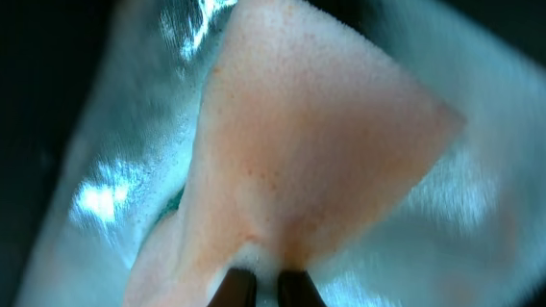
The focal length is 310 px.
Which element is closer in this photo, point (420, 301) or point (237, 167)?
point (237, 167)

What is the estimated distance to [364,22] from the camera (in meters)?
0.087

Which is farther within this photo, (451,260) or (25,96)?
(451,260)

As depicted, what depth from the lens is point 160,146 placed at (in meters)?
0.098

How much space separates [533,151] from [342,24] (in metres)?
0.077

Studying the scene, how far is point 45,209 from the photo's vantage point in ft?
0.341

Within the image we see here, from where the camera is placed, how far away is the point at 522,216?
0.110 meters

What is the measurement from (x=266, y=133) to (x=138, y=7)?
0.050 meters

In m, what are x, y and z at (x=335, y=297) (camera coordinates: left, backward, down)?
(-0.024, -0.120, 0.055)

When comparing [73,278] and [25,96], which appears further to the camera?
[73,278]

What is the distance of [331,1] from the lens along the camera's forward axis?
0.085 m

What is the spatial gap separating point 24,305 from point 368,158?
0.452 ft

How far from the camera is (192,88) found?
0.092 metres

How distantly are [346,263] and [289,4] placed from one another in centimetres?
9.0

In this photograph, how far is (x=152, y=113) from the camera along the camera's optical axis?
0.095m

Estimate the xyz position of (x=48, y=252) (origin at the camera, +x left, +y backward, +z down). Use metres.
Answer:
(0.080, -0.110, 0.035)

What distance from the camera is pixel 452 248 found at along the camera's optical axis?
11.4cm

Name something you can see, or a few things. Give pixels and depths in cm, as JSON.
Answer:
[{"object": "wet pink sponge", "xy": [308, 148], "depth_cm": 9.7}]
